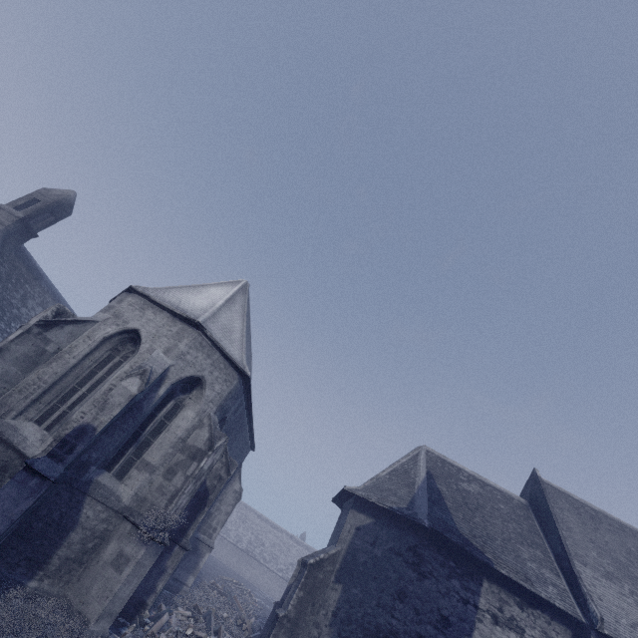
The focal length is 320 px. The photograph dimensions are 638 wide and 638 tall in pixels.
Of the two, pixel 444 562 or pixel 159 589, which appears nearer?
pixel 159 589

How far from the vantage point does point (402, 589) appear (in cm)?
1147

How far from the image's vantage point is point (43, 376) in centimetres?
907

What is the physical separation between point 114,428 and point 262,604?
38530 mm

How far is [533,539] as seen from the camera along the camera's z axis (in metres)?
14.3

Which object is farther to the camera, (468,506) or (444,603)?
(468,506)

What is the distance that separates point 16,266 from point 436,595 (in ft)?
83.1

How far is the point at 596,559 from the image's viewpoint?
13773 millimetres

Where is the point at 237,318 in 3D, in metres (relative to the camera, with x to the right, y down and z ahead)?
(-3.51, -0.02, 13.77)

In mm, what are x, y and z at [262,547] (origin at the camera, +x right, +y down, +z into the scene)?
(-9628, 39109, 54531)

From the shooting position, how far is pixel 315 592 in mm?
12484

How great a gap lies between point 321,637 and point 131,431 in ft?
33.5

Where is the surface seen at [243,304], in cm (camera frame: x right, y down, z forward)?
(-349, -67, 1479)

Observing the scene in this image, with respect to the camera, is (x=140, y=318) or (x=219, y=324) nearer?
(x=140, y=318)

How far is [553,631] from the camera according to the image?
1130 cm

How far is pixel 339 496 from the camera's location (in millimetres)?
16375

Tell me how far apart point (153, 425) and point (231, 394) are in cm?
279

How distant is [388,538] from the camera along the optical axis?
509 inches

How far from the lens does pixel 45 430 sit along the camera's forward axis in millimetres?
8766

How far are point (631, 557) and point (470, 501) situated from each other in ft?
25.2

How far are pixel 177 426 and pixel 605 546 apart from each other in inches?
771

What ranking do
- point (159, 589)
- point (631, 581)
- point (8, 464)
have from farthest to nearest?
point (631, 581), point (159, 589), point (8, 464)

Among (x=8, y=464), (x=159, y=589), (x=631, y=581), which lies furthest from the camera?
(x=631, y=581)
